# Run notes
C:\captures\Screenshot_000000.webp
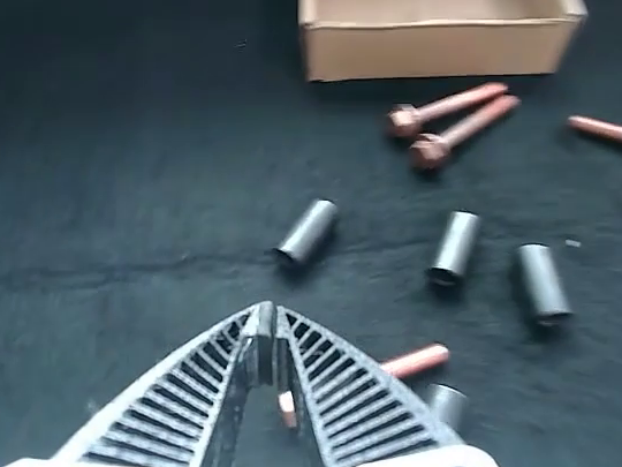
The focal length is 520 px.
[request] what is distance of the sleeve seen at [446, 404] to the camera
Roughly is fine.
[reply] 22 cm.
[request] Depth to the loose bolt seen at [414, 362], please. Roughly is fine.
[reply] 24 cm.
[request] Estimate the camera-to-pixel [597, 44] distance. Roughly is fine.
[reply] 39 cm.
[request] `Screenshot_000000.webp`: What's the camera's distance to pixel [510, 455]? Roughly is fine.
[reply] 21 cm.
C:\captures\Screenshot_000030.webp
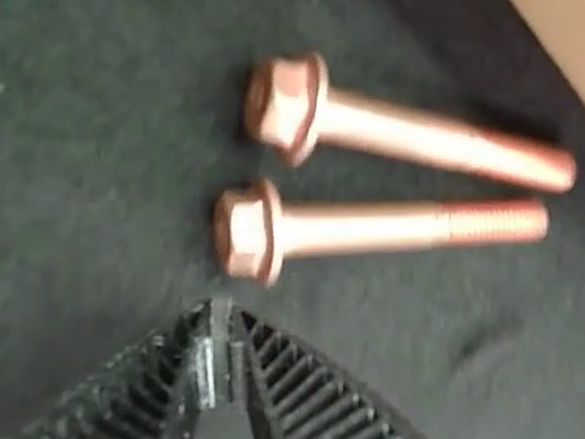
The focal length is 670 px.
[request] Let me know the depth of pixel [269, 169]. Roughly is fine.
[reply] 15 cm.
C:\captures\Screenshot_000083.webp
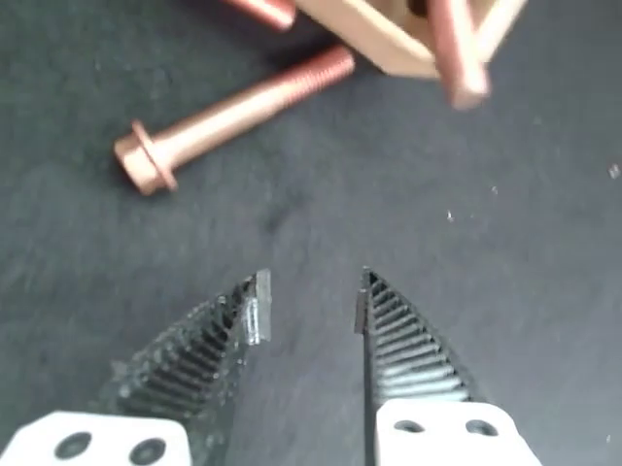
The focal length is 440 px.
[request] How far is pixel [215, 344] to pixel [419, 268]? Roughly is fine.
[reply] 10 cm.
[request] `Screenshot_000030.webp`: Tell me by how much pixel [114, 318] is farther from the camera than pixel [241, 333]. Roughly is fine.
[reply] 3 cm.
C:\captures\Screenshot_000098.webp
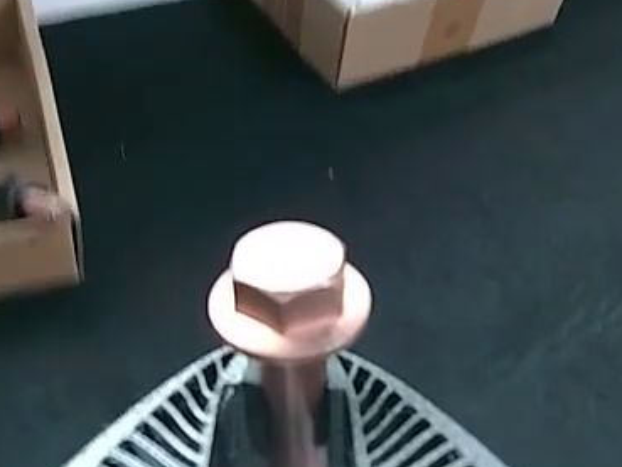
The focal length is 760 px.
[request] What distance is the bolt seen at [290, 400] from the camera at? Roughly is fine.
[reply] 12 cm.
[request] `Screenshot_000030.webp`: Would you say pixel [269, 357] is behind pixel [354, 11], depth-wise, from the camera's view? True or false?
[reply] False.
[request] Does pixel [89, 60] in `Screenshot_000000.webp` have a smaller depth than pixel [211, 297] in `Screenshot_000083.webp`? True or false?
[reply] False.
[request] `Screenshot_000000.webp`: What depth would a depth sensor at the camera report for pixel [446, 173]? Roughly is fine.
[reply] 32 cm.
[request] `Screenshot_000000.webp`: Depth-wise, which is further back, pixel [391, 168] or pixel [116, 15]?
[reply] Pixel [116, 15].
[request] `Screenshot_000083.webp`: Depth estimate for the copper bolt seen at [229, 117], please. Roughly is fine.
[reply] 14 cm.
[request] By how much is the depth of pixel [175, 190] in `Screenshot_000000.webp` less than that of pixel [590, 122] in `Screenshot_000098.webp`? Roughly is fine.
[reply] 24 cm.
